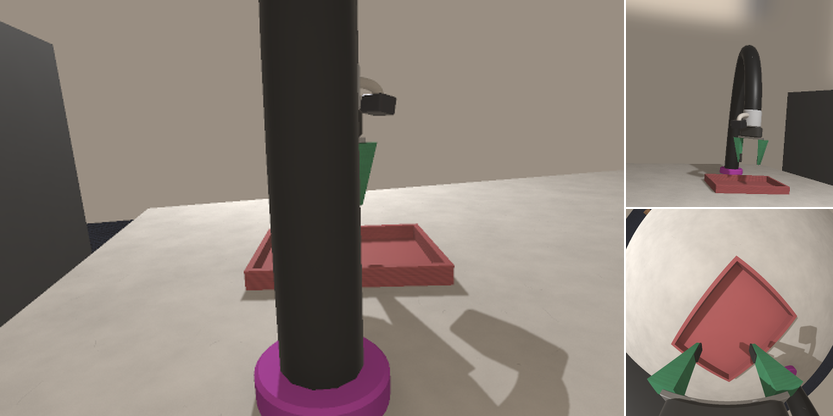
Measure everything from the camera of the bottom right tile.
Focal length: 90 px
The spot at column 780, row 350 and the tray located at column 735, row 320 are 14.7 cm apart.
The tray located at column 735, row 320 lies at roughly 18.6 cm from the camera.
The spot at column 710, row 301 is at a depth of 17.9 cm.
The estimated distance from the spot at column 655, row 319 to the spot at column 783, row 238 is 37.6 cm.
